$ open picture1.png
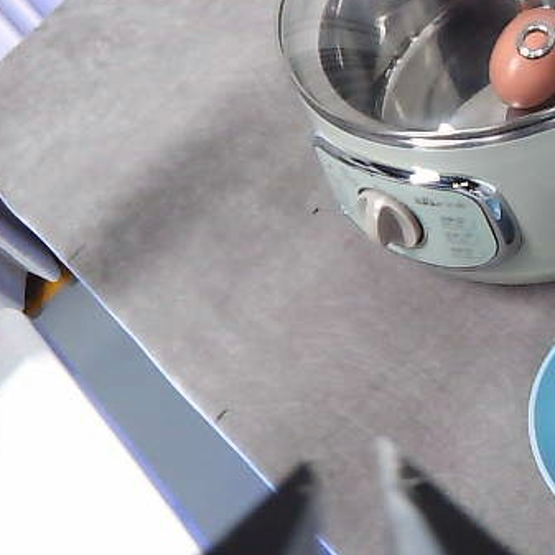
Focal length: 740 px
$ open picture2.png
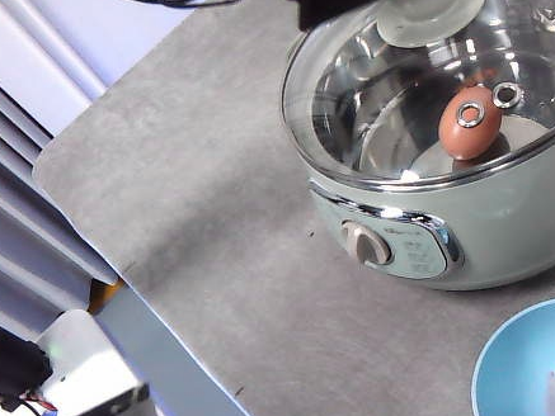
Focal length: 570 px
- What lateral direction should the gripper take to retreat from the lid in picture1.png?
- Left
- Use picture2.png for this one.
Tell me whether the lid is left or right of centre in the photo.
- Right
